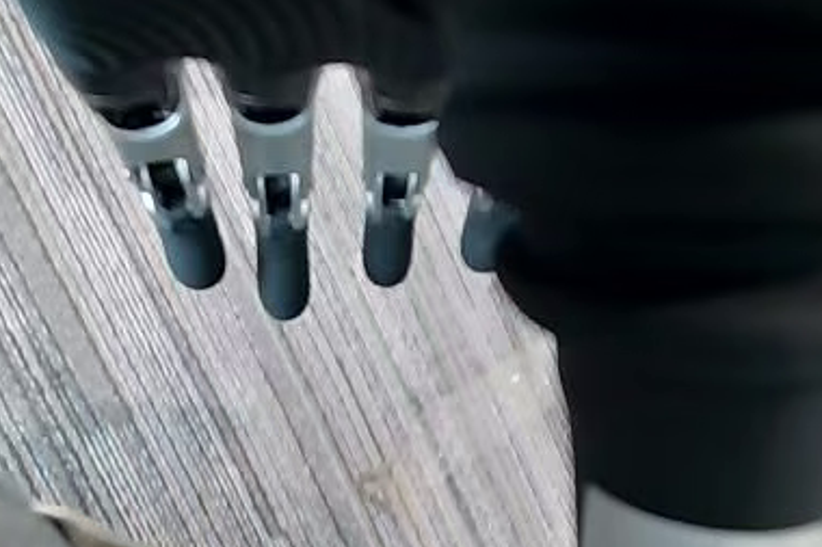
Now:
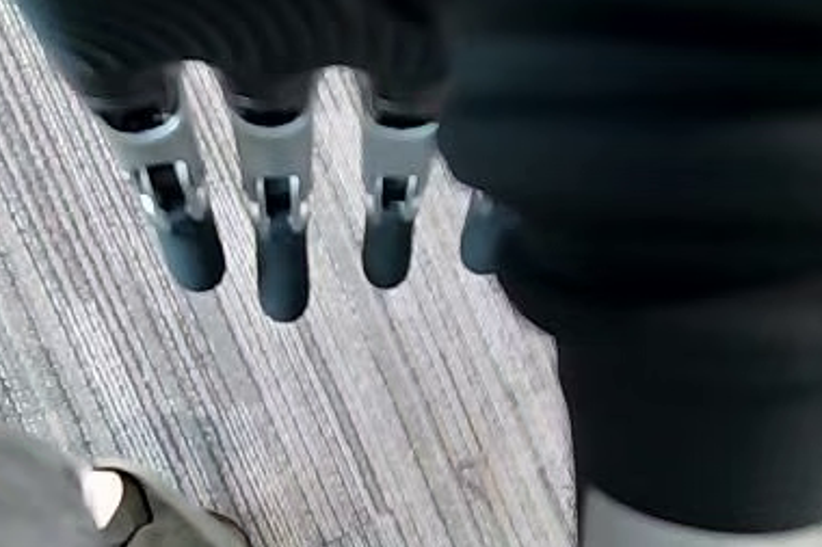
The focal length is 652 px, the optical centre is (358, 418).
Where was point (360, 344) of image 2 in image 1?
[245, 354]
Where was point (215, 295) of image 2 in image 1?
[73, 305]
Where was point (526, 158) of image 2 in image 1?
on the gripper
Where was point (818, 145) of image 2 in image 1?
on the gripper
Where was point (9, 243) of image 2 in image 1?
out of view
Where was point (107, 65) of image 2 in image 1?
on the gripper
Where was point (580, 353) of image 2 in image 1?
on the gripper
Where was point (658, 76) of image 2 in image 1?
on the gripper
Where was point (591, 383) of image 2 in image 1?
on the gripper
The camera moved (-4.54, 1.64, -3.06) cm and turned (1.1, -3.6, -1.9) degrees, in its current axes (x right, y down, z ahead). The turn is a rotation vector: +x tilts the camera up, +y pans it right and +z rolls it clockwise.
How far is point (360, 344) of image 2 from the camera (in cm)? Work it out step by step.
Match in image 1: (245, 354)
Lens distortion: small
Corrected for the turn = (245, 354) rotated by (-1.1, 3.6, 1.9) degrees = (289, 364)
Parallax in x = 289 − 360 = -71 px
Pixels from centre = 289 − 358 = -69 px
Depth = (focal length × move right − pixels from centre × move ahead) / parallax = (652 × (-4.54) − (-69) × (-3.06)) / (-71) = (-2960.08 − 211.14) / (-71) = -3171.22 / (-71) = 44.7 cm
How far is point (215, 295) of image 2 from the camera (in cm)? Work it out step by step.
Match in image 1: (73, 305)
Lens distortion: small
Corrected for the turn = (73, 305) rotated by (-1.1, 3.6, 1.9) degrees = (125, 312)
Parallax in x = 125 − 215 = -90 px
Pixels from centre = 125 − 358 = -233 px
Depth = (focal length × move right − pixels from centre × move ahead) / parallax = (652 × (-4.54) − (-233) × (-3.06)) / (-90) = (-2960.08 − 712.98) / (-90) = -3673.06 / (-90) = 40.8 cm
